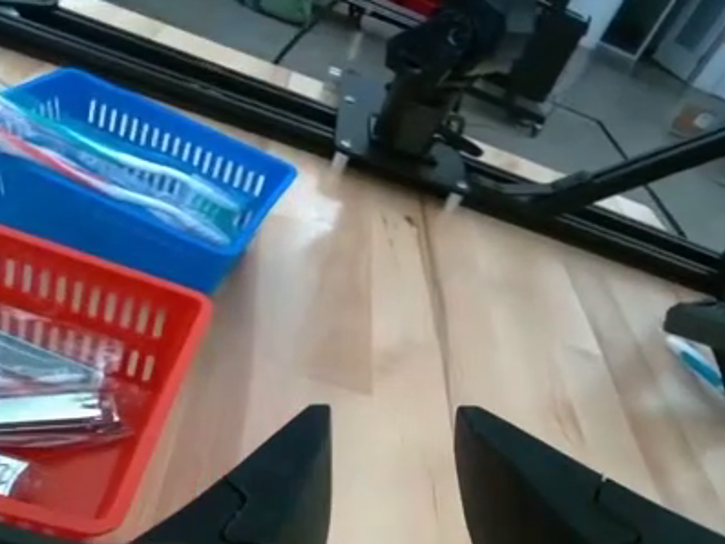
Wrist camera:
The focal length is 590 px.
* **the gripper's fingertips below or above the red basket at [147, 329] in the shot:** below
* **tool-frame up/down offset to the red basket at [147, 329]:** down by 28mm
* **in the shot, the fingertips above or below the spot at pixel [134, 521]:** above
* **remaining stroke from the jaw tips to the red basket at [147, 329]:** 139mm
